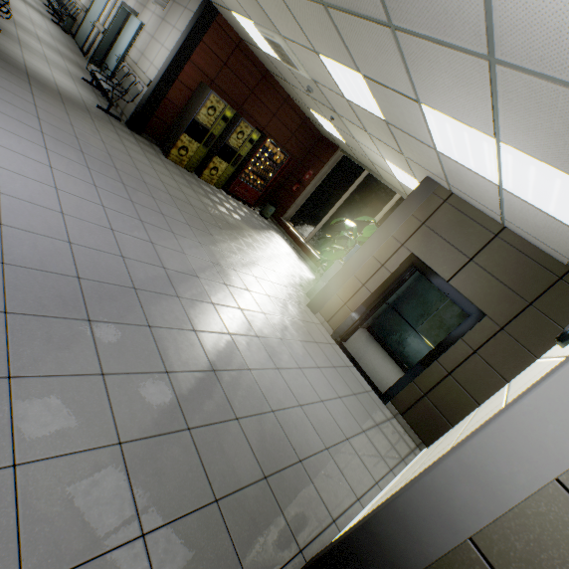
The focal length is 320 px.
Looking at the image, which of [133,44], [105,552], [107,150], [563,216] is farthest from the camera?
[133,44]

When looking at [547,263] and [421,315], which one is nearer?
[547,263]

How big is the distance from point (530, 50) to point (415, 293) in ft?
21.0

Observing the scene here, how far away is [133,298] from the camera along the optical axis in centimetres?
305

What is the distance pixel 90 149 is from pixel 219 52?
438 cm

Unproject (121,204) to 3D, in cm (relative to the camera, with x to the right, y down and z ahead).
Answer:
(-219, -109, 435)

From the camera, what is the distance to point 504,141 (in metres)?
2.81

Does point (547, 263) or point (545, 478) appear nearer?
point (545, 478)

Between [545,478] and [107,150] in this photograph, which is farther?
[107,150]

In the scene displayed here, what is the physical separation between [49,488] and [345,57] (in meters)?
4.83

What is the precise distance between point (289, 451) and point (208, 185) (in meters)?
7.44

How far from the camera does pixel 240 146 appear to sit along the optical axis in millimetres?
8508

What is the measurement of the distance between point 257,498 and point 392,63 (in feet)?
13.4

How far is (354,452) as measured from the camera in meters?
3.59

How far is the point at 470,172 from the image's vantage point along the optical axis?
157 inches

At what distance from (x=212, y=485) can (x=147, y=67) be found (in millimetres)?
9152

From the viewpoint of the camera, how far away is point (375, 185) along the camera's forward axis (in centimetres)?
927

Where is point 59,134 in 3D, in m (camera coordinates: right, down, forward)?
(-3.27, -2.19, 4.69)

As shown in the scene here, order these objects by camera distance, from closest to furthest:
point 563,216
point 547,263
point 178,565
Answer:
point 178,565
point 563,216
point 547,263

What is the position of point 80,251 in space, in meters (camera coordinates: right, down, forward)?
(-1.91, -0.32, 3.05)

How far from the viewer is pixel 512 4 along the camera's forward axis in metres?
1.64

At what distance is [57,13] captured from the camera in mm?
12214

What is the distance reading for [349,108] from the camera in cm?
562
